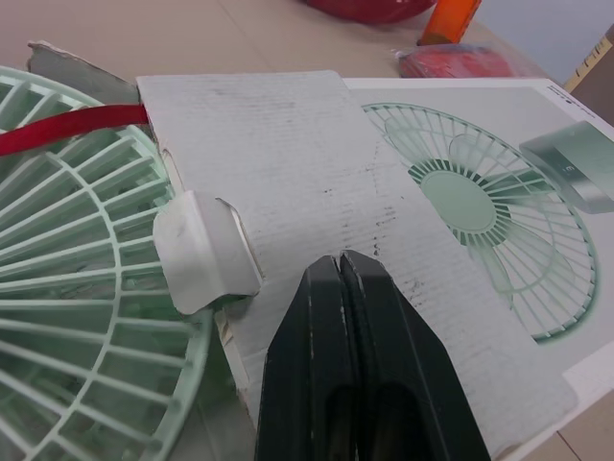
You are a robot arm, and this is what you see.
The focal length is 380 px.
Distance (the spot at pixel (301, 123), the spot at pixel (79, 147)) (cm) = 7.6
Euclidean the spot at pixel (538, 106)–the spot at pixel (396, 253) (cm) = 15.9
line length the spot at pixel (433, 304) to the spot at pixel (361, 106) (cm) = 9.1
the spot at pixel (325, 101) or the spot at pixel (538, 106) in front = spot at pixel (325, 101)
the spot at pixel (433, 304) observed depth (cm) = 10.9
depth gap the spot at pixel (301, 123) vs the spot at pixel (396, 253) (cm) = 2.7
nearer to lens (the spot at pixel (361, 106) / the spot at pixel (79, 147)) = spot at pixel (79, 147)
